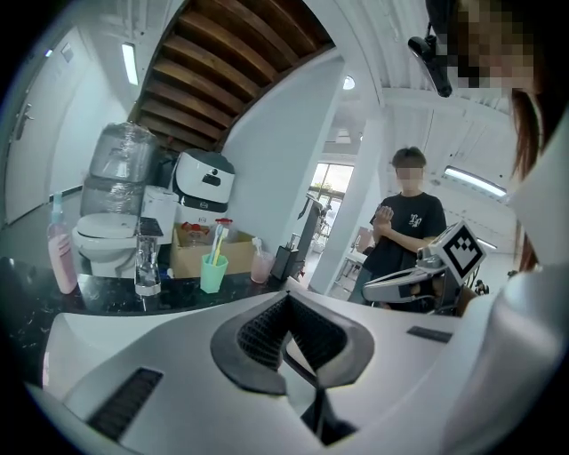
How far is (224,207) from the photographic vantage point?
124.4cm

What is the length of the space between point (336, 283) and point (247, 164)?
2.45 metres

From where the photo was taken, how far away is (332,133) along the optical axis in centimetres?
449.2

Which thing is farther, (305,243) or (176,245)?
(305,243)

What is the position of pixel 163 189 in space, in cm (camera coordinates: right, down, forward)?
(-81.2, -23.4, 69.1)

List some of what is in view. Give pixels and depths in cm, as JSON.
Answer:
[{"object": "cardboard box", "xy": [188, 257], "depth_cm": 52.4}]

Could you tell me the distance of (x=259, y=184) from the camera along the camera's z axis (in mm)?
1145

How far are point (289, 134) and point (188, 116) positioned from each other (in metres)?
1.58

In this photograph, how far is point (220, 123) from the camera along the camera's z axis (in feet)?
4.73

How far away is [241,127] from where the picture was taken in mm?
1655

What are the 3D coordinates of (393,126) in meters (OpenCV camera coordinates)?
(1.689, -1.540, 1.456)

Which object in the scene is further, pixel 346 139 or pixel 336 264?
pixel 346 139

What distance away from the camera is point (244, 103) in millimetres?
1322

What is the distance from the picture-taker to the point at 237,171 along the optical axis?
144.3cm

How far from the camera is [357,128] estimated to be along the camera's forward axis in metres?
3.43

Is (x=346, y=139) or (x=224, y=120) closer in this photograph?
(x=224, y=120)

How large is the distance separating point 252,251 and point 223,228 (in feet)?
1.73

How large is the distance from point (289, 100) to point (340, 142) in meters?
4.99
